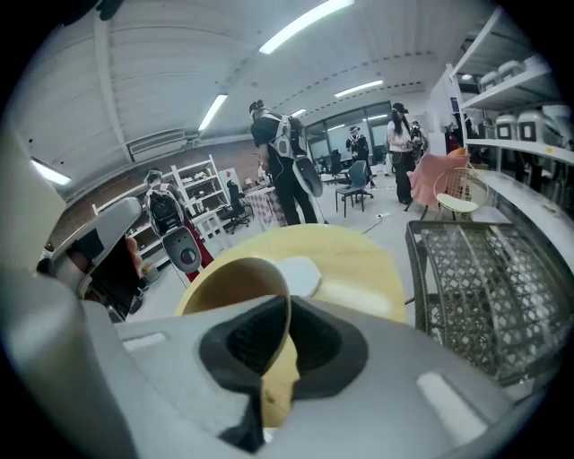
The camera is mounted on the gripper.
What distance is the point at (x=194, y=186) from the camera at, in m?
2.695 m
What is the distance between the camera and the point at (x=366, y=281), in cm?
24.1 cm
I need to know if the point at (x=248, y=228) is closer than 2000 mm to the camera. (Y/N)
N
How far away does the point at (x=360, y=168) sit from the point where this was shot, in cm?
178.5 cm
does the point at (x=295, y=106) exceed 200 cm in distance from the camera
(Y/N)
Y
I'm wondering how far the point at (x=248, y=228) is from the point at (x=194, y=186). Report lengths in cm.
167.6 cm
